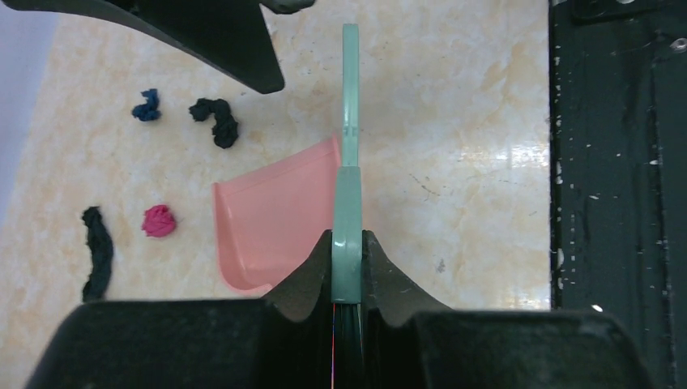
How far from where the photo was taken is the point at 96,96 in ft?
1.598

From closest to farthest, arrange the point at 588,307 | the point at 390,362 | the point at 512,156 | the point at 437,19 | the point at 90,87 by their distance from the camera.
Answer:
the point at 390,362 → the point at 588,307 → the point at 512,156 → the point at 437,19 → the point at 90,87

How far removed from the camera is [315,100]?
0.357 metres

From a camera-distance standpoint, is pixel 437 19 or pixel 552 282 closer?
pixel 552 282

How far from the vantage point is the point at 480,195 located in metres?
0.283

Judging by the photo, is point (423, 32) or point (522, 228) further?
point (423, 32)

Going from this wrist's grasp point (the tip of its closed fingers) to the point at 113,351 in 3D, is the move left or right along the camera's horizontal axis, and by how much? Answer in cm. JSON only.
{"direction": "left", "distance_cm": 2.1}

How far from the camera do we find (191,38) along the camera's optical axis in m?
0.147

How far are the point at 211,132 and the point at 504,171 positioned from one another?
1.013 feet

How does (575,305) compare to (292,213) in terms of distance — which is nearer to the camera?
(575,305)

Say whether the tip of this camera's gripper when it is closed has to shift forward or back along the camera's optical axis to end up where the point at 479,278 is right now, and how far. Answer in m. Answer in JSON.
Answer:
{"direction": "forward", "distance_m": 0.122}

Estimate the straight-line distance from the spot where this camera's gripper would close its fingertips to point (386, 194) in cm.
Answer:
16.6

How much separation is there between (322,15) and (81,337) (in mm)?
401

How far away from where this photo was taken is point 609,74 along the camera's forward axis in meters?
0.264

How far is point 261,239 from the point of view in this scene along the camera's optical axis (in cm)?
34.6

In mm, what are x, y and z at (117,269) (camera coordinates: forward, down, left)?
(406, 88, 271)

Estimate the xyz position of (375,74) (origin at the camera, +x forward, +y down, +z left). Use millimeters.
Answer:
(339, -117, -25)

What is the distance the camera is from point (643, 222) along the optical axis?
23.9 cm

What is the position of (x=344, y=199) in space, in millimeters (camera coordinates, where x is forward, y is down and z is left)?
(125, 2, 2)

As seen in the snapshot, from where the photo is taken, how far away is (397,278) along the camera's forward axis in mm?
95

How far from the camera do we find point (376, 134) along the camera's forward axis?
0.326m

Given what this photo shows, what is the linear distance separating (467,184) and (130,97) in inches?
17.39

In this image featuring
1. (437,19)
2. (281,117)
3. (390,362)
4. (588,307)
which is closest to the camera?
(390,362)

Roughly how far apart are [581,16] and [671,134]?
11.4 centimetres

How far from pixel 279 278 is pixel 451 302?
6.18 inches

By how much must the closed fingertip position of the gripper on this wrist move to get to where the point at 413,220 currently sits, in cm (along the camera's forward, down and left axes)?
(14.9, 0.2, -5.5)

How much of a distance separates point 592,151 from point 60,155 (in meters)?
0.634
